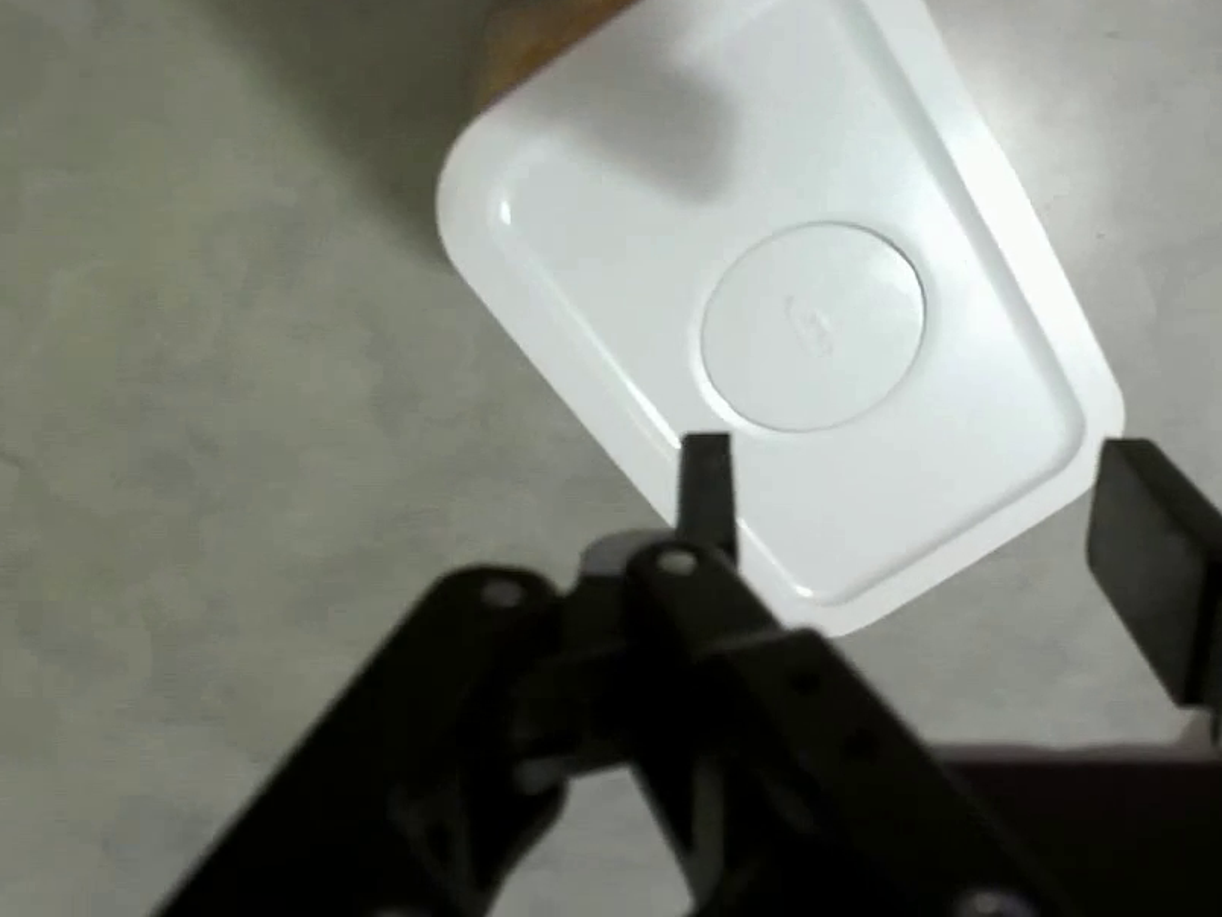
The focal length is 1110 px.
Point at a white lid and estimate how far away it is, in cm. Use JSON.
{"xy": [816, 324], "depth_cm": 24.6}
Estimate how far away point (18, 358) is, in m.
0.387
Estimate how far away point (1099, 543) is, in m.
0.169
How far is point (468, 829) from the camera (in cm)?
10.0
